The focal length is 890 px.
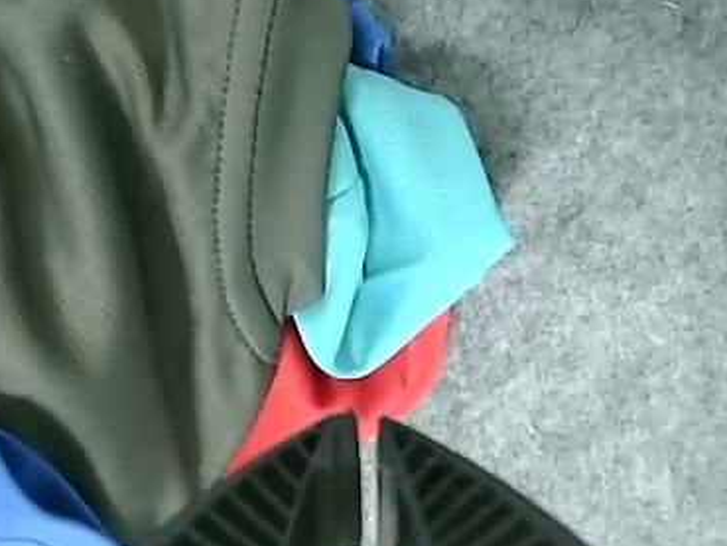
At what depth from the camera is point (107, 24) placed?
0.540 feet

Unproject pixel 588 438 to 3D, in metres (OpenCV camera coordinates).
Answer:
(0.060, 0.044, 0.233)

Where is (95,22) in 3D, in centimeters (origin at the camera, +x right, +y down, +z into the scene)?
(-4.8, -4.5, 16.4)

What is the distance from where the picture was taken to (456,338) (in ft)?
0.769

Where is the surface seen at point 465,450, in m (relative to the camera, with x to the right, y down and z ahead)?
(0.028, 0.048, 0.240)

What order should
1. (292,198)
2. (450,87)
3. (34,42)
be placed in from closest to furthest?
1. (34,42)
2. (292,198)
3. (450,87)

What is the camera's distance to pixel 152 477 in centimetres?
19.5

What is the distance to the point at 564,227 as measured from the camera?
0.729 feet

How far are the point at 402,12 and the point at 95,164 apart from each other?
8.8 centimetres

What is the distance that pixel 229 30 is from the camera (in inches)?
6.79

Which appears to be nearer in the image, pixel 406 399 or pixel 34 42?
pixel 34 42

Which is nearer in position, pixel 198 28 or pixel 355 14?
pixel 198 28

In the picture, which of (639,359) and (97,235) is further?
(639,359)

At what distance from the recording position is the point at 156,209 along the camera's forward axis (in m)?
0.179

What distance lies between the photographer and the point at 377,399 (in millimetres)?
219

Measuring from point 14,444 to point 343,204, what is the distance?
81mm

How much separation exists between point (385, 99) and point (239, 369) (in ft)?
0.227

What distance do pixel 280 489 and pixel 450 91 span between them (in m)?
0.129

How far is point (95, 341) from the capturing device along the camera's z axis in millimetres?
171

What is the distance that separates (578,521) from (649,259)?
75 mm

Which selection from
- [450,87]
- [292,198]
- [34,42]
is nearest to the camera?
[34,42]

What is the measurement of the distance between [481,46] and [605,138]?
3.8 centimetres

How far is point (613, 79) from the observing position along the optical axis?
21.2 cm
